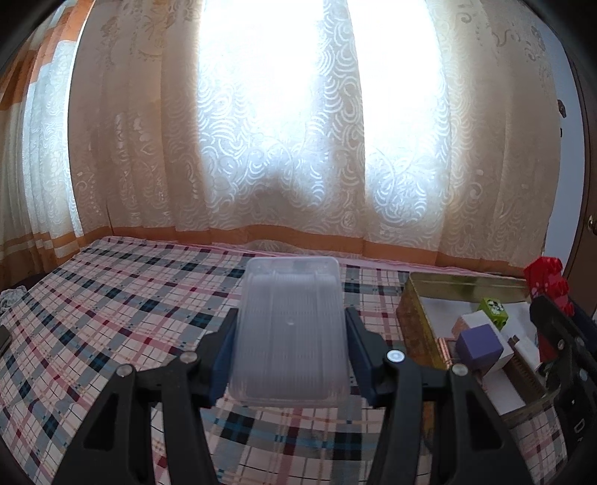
Now determine: the plaid cloth located at column 137, row 302 or the translucent plastic container located at column 291, row 349, which is farther from the camera? Use a full sentence.

Of the plaid cloth located at column 137, row 302 and the translucent plastic container located at column 291, row 349, the one farther from the camera is the plaid cloth.

open gripper how much for the translucent plastic container located at column 291, row 349? Use a full sentence.

The breadth of the translucent plastic container located at column 291, row 349 is about 0.051 meters.

Find the distance between the plaid cloth located at column 137, row 302 and the translucent plastic container located at column 291, row 349. Use a full sentence.

The estimated distance from the translucent plastic container located at column 291, row 349 to the plaid cloth located at column 137, row 302 is 0.261 meters.

